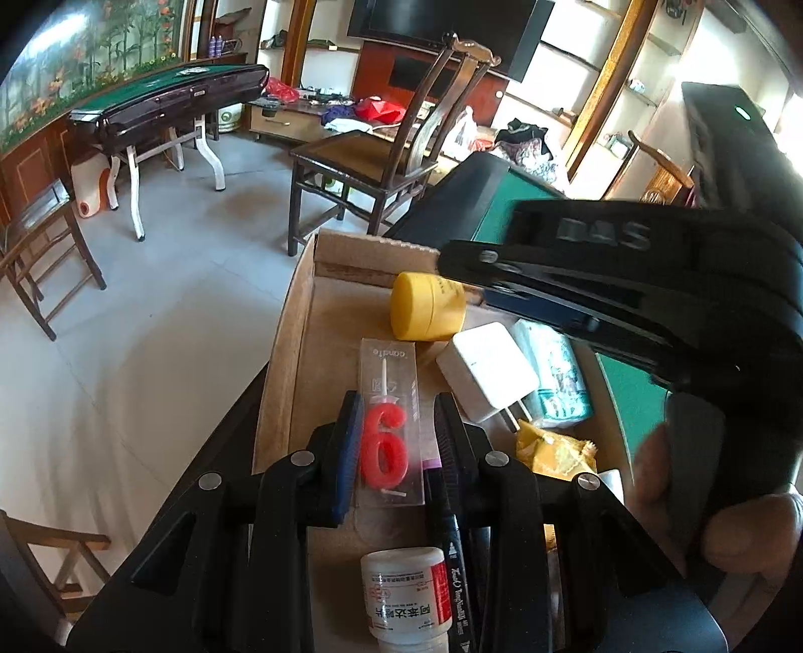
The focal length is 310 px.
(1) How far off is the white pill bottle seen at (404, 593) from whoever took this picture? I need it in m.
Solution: About 0.079 m
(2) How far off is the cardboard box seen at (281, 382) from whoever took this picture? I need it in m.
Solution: About 0.125 m
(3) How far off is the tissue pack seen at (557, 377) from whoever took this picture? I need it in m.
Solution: About 0.180 m
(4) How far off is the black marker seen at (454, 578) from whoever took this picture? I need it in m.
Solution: About 0.095 m
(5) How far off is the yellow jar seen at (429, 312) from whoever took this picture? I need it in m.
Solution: About 0.162 m
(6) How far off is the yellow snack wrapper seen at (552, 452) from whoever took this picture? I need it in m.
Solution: About 0.139 m
